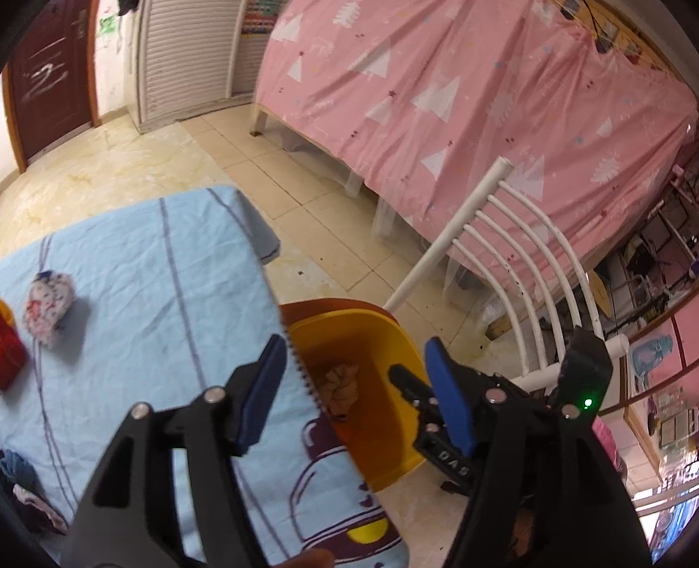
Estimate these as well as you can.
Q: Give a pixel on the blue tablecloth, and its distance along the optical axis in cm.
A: (129, 285), 17.8 centimetres
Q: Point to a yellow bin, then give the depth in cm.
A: (398, 352), 39.1 centimetres
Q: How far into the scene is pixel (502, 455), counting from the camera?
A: 5.1 centimetres
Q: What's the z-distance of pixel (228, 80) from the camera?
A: 155.1 centimetres
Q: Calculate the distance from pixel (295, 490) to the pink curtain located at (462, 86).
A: 126.0 centimetres
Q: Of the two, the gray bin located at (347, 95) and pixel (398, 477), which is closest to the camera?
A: Gray bin not visible
